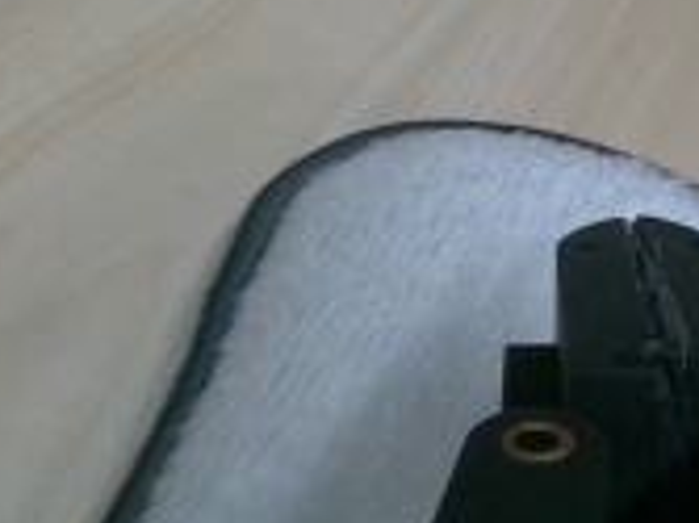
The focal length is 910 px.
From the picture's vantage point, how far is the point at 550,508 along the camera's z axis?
0.207 ft

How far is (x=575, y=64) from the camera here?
0.549 feet

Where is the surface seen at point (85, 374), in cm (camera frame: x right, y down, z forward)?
(-3.7, 1.6, 14.3)

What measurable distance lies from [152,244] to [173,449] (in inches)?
1.30

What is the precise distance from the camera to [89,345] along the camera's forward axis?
5.71 inches

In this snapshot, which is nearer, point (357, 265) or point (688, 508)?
point (688, 508)

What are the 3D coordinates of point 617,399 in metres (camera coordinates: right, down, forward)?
(0.023, 0.012, 0.077)

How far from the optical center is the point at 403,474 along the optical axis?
0.12 metres

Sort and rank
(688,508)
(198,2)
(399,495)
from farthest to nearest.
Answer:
(198,2) > (399,495) > (688,508)

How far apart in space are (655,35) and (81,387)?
4.67 inches

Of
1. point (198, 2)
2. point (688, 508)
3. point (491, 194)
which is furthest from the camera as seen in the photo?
point (198, 2)

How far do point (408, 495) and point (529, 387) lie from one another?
4.3 centimetres

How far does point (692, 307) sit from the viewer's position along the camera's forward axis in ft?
0.28

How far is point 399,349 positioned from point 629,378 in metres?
0.06

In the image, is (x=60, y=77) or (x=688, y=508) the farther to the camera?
(x=60, y=77)

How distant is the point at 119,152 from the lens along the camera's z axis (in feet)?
0.52

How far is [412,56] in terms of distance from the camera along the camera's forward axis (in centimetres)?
16.8

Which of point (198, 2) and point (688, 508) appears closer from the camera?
point (688, 508)

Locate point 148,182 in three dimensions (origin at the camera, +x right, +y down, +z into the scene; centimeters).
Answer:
(-3.1, -1.3, 15.7)

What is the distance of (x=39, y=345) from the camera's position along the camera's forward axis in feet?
0.48

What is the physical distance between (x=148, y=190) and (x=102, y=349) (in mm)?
27

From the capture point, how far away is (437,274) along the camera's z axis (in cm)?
13.9

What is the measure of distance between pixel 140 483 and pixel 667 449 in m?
0.08
